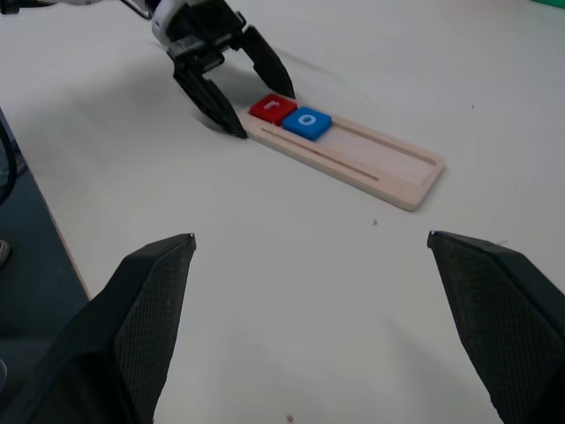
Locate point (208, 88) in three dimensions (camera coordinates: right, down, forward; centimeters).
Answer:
(-5.8, -10.4, 29.4)

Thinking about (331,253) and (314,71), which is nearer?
(331,253)

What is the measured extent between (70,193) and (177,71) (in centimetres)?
13.3

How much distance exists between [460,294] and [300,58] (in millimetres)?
354

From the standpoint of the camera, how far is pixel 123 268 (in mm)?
73

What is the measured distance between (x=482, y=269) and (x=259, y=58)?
30.2 cm

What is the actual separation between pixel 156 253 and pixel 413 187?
0.706 feet

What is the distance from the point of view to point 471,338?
82 mm

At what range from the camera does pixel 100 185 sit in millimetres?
280

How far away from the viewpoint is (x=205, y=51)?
296mm

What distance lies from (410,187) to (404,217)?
28 mm

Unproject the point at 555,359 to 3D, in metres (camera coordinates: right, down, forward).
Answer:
(0.047, 0.025, 0.058)

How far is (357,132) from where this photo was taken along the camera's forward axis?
11.59 inches

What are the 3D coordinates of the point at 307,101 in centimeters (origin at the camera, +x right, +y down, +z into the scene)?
(2.9, -10.6, 33.4)

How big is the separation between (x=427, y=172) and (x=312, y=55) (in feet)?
0.685

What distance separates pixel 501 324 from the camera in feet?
0.233

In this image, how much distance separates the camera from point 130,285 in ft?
0.220

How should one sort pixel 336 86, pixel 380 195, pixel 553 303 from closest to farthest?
pixel 553 303 → pixel 380 195 → pixel 336 86

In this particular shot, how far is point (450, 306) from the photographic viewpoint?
9.5cm

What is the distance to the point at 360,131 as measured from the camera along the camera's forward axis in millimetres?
293

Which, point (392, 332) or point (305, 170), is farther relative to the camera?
point (305, 170)

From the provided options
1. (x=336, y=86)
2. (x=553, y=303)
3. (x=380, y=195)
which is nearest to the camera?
(x=553, y=303)

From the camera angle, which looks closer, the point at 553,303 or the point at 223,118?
the point at 553,303
